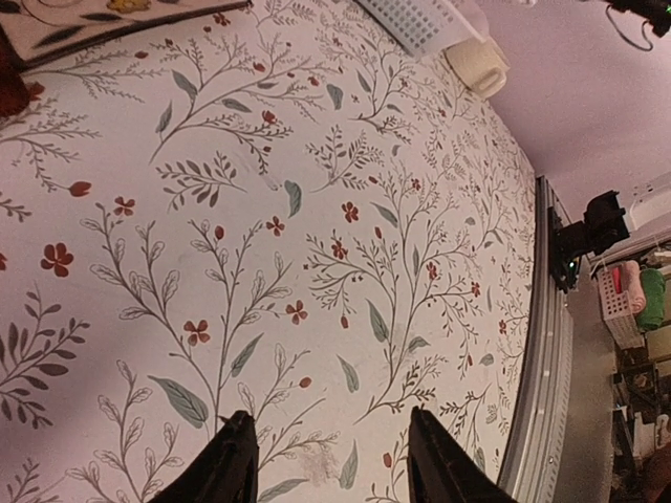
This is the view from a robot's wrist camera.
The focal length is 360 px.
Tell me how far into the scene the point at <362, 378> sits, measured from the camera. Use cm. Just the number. 22.0
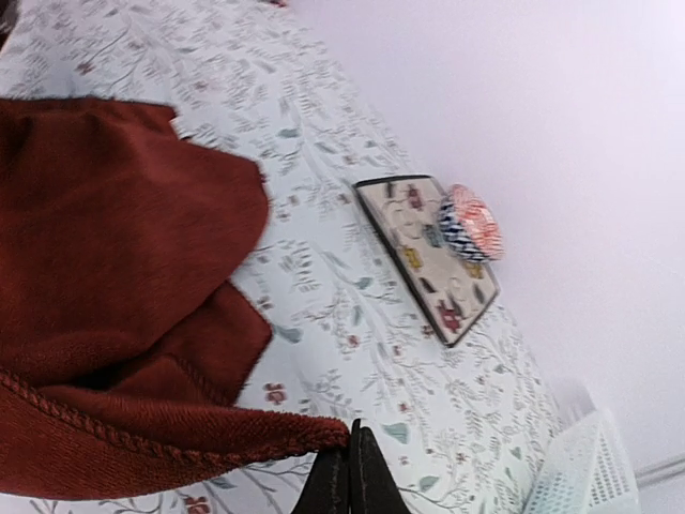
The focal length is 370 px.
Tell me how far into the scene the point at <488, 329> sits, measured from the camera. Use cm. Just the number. 47.9
